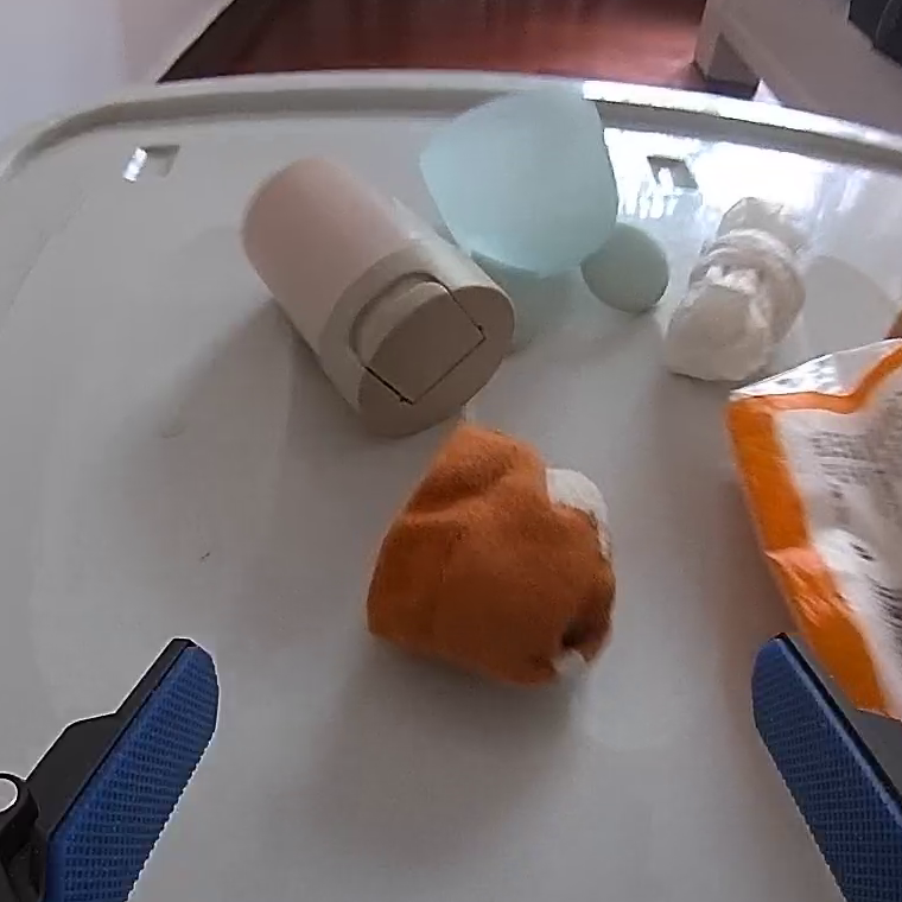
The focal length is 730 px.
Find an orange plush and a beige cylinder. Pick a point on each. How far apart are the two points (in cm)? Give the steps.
Orange plush: at (493, 575), depth ≈ 13.4 cm
Beige cylinder: at (400, 317), depth ≈ 16.5 cm
Offset in the image plane ≈ 5.8 cm
Depth offset = 16.5 − 13.4 = 3.1 cm
Distance = √(offset in the image plane² + depth offset²) = √(5.8² + 3.1²) = 6.6 cm
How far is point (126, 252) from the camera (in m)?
0.235
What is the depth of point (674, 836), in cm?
13.3
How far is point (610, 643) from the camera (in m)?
0.162
